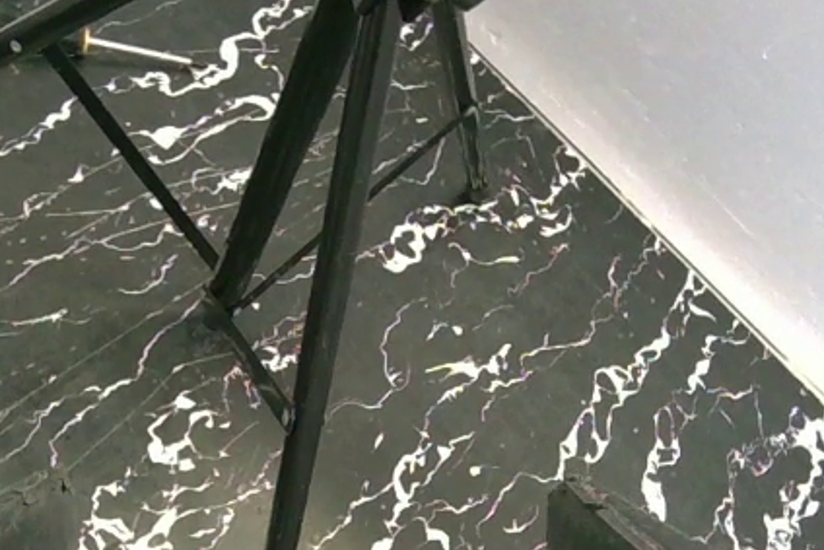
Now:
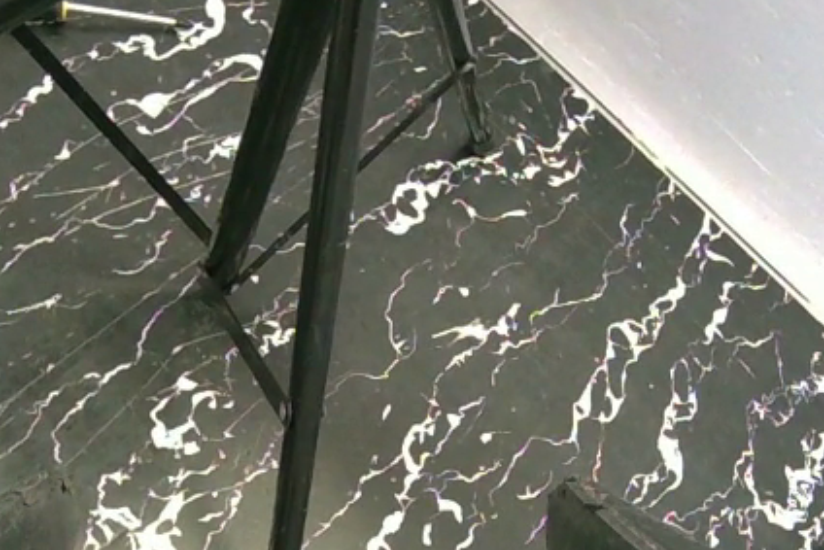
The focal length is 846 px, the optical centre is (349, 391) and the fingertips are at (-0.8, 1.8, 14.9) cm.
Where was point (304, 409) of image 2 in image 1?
[307, 416]
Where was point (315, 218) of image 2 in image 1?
[328, 234]
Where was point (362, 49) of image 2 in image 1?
[381, 74]
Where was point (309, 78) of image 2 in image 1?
[319, 119]
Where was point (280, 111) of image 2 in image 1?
[292, 145]
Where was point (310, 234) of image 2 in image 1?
[323, 251]
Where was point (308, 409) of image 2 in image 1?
[311, 412]
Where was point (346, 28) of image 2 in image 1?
[367, 52]
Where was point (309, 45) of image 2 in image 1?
[328, 71]
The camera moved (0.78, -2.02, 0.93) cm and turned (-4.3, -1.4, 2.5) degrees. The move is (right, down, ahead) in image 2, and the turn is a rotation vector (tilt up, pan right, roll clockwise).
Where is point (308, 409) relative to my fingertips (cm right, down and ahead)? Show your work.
Same point in image 1: (311, 412)
Lens distortion: small
With the camera's turn undone = (311, 412) rotated by (4.3, 1.4, -2.5) degrees = (331, 350)
Disparity in y = 350 - 409 = -59 px
Pixels from centre = 350 - 391 = -41 px
Depth = (focal length × move down - pixels from centre × move ahead) / disparity = (846 × (-2.02) - (-41) × 0.93) / (-59) = (-1708.92 - (-38.13)) / (-59) = -1670.79 / (-59) = 28.3 cm
Right of the camera = (x - centre x) × depth / focal length = (308 - 349) × 28.3 / 846 = -1.4 cm
Down from the camera = (y - centre y) × depth / focal length = (409 - 391) × 28.3 / 846 = 0.6 cm
Offset = (right, down, depth) - fingertips = (-1.4, 0.6, 28.3) - (-0.8, 1.8, 14.9) = (-0.6, -1.2, 13.4) cm
Between the fingers? no
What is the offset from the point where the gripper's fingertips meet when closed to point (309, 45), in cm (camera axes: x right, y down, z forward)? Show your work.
Same point in image 1: (328, 71)
Lens distortion: small
With the camera's turn undone = (328, 71) rotated by (4.3, 1.4, -2.5) degrees = (333, -3)
Disparity in y = -3 - 45 = -48 px
Pixels from centre = -3 - 391 = -394 px
Depth = (focal length × move down - pixels from centre × move ahead) / disparity = (846 × (-2.02) - (-394) × 0.93) / (-48) = (-1708.92 - (-366.42)) / (-48) = -1342.5 / (-48) = 28.0 cm
Right of the camera = (x - centre x) × depth / focal length = (309 - 349) × 28.0 / 846 = -1.3 cm
Down from the camera = (y - centre y) × depth / focal length = (45 - 391) × 28.0 / 846 = -11.5 cm
Offset = (right, down, depth) - fingertips = (-1.3, -11.5, 28.0) - (-0.8, 1.8, 14.9) = (-0.5, -13.3, 13.1) cm
Between the fingers? no
